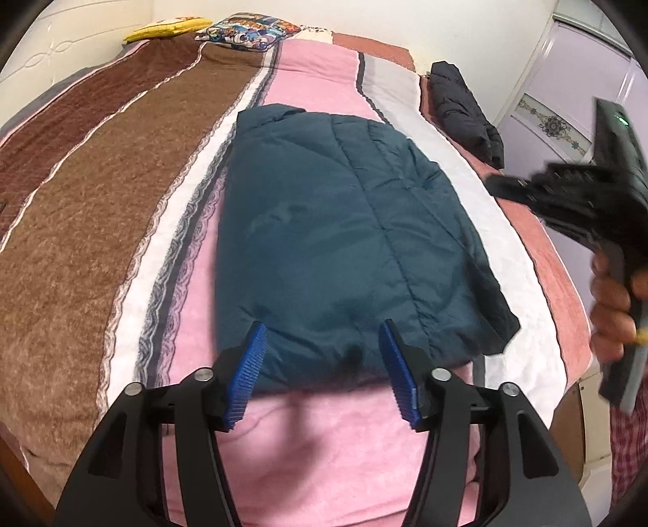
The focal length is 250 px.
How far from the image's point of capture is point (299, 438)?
17.0 centimetres

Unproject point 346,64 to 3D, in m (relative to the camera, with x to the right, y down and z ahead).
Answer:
(0.116, -0.904, 0.849)

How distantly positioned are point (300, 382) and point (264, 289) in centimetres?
5.9

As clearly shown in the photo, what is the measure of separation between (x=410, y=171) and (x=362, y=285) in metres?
0.133

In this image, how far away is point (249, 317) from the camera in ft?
0.460

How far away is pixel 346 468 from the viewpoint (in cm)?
16.5

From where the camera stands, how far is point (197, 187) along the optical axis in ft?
0.930

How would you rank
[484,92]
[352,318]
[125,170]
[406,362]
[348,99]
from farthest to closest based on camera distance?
[484,92], [348,99], [125,170], [352,318], [406,362]

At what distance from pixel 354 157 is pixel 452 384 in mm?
181

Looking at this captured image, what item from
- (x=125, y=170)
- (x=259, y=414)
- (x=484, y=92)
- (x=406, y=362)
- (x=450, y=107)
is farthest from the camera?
(x=484, y=92)

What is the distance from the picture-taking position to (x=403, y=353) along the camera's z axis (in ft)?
0.279

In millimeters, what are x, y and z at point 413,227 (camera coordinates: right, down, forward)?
(65, -28, 168)

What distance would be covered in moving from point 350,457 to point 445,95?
1.308 m

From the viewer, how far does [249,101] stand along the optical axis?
1.579 ft

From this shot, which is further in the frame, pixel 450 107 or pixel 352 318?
pixel 450 107

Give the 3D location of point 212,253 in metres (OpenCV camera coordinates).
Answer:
(-0.111, -0.013, 0.238)

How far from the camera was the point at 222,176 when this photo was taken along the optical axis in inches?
12.18

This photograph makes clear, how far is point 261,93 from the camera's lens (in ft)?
1.728

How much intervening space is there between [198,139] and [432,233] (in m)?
0.383

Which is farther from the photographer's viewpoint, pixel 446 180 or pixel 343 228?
pixel 446 180

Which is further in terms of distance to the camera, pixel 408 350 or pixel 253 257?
pixel 253 257

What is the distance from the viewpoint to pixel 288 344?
133mm
